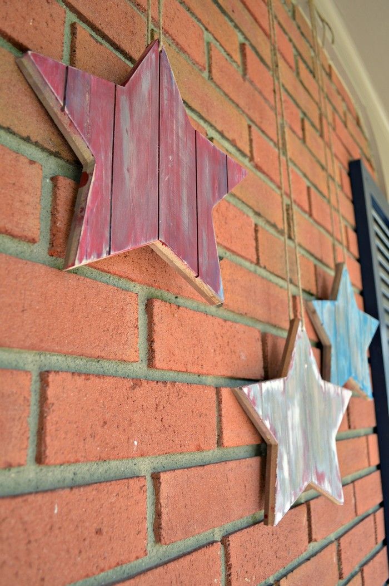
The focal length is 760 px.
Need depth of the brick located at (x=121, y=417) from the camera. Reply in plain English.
Maybe 52 centimeters.
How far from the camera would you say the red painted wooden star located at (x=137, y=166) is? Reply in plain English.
Somewhere near 53 centimeters.
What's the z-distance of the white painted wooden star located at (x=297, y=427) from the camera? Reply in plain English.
Somewhere near 69 centimeters.
